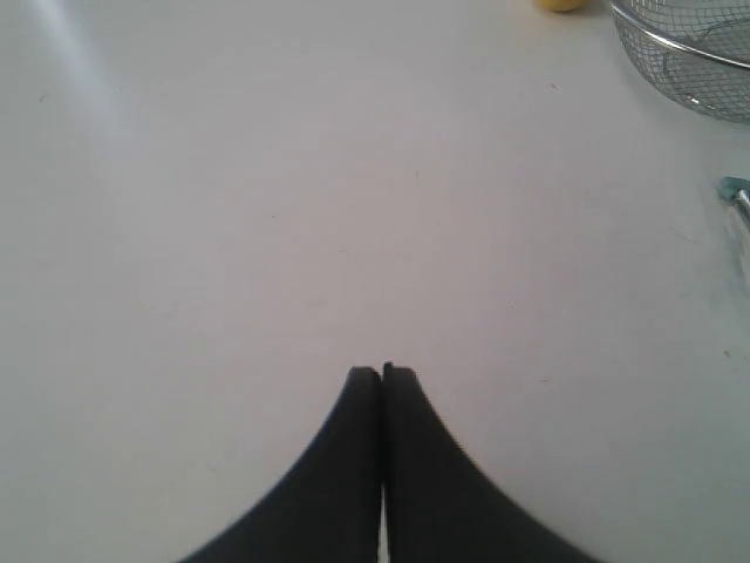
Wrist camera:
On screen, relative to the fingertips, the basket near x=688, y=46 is higher.
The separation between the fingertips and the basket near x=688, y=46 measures 0.260 m.
